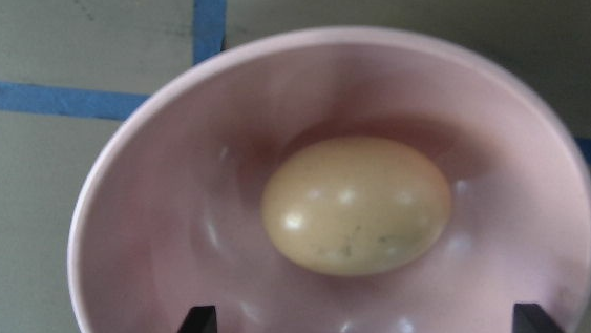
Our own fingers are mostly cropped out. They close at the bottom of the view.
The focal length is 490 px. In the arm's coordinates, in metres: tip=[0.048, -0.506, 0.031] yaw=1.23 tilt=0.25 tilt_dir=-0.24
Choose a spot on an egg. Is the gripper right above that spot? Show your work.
Egg: pixel (357, 204)
Spot straight below the gripper: (356, 282)
Gap right in the picture ≈ -0.003 m
Gap up in the picture ≈ 0.045 m
Picture right, in the arm's axes = (cos(yaw), sin(yaw)) = (cos(1.23), sin(1.23)) = (0.334, 0.942)
Picture up, in the arm's axes = (-sin(yaw), cos(yaw)) = (-0.942, 0.334)
Move = gap right · picture right + gap up · picture up = -0.003 · (0.334, 0.942) + 0.045 · (-0.942, 0.334) = (-0.043, 0.012) m
New position = tip + move = (0.048, -0.506) + (-0.043, 0.012) = (0.005, -0.494) m
Distance to move = √((-0.043)² + 0.012²) = 0.045 m
Lined up (within 0.02 m)? 0.045 ≥ 0.02, so no
